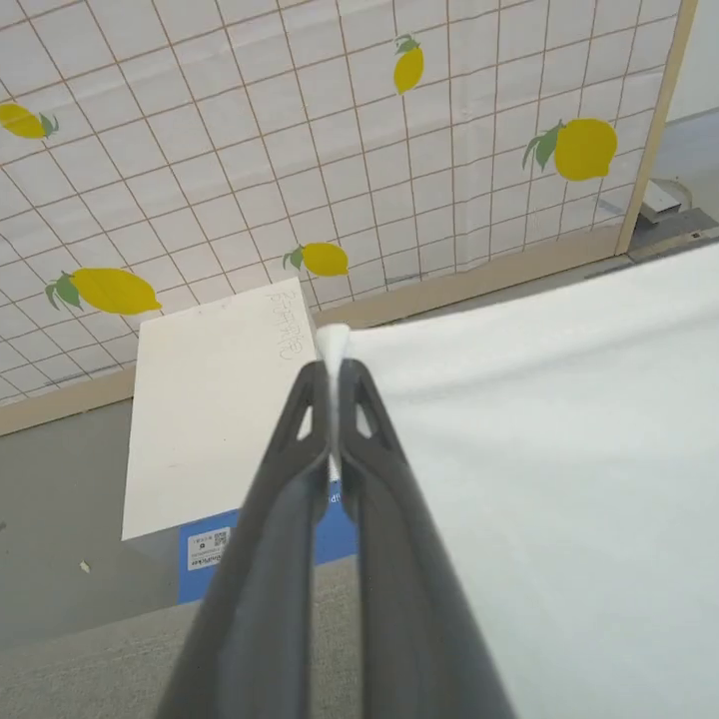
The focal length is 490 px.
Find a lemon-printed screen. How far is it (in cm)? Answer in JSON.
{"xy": [178, 150], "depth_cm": 49.8}
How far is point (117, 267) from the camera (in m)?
0.587
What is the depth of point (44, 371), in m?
0.696
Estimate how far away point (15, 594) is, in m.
0.625
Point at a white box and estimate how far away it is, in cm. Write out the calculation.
Pixel: (207, 419)
Opposite edges: (135, 538), (253, 289)
Span in the image = √((253 − 135)² + (538 − 289)²) = 276 px
Physical span ≈ 32.5 cm
Distance from the camera = focal length × physical span / span in the image = 490 × 32.5 / 276 = 57.7 cm
